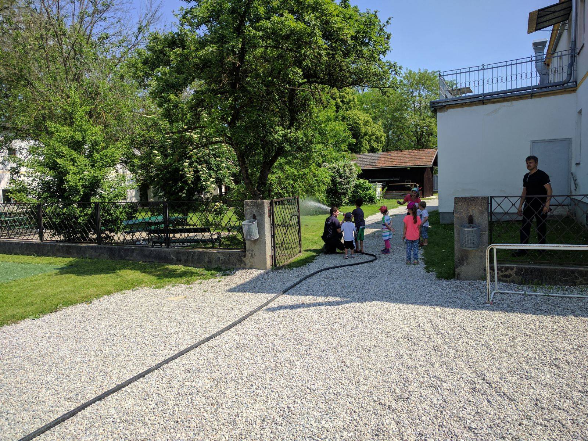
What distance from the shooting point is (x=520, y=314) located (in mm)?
5016

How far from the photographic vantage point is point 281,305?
237 inches

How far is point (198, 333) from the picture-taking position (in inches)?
198

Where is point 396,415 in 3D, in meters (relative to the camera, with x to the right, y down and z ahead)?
(0.81, 1.55, 3.02)

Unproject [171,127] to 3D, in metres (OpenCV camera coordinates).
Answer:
(-3.14, -2.37, 9.71)

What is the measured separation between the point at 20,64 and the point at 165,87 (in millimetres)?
13377

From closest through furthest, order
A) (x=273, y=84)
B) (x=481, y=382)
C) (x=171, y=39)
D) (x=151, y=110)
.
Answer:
1. (x=481, y=382)
2. (x=273, y=84)
3. (x=171, y=39)
4. (x=151, y=110)

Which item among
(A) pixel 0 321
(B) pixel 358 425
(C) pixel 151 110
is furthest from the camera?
(C) pixel 151 110

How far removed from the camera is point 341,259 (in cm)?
914

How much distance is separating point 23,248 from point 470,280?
12.8m

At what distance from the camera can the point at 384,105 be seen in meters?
52.2

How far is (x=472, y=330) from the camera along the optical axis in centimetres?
461

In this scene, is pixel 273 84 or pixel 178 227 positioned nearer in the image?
pixel 273 84

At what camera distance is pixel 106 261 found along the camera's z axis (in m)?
10.2

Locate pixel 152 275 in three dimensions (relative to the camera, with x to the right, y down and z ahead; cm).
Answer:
(-315, 123, 848)

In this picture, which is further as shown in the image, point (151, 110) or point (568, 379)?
point (151, 110)

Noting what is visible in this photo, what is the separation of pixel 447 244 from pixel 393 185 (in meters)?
25.1

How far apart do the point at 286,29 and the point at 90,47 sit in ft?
51.7

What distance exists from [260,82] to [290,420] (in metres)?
7.51

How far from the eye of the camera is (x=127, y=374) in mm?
3965

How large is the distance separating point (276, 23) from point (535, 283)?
275 inches

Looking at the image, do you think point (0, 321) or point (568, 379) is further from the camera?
point (0, 321)

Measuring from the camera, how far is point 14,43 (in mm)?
17969
